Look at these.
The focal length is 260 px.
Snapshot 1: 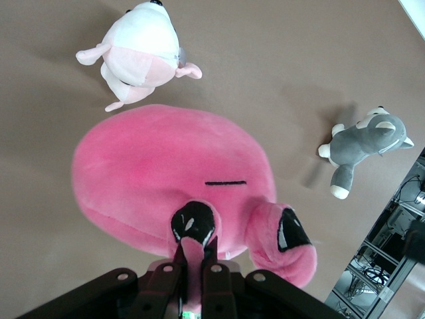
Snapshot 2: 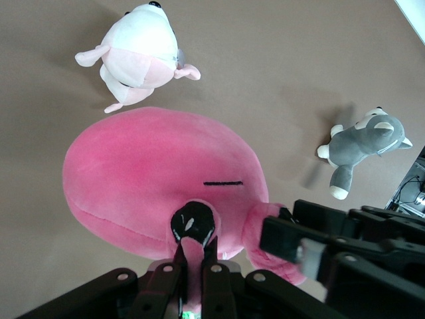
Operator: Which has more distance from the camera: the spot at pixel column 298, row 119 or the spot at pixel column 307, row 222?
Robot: spot at pixel column 298, row 119
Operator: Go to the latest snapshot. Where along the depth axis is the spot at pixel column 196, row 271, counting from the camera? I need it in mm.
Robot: 126
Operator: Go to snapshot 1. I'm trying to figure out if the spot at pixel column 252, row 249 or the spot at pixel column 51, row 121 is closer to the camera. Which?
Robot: spot at pixel column 252, row 249
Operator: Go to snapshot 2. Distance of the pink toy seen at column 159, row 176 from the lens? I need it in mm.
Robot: 176
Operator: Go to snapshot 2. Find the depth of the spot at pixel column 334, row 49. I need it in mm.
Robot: 654
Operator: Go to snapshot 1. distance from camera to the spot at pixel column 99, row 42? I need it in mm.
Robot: 435
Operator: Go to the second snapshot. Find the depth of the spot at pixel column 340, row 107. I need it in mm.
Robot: 733
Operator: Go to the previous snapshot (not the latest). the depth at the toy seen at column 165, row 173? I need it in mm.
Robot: 181
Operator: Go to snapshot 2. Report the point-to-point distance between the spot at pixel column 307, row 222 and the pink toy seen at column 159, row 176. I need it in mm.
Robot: 116
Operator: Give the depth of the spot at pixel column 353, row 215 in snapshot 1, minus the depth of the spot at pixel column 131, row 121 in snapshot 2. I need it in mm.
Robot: 759
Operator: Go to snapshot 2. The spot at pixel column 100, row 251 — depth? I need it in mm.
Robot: 569
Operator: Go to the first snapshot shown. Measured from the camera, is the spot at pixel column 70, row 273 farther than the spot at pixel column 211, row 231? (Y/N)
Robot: Y
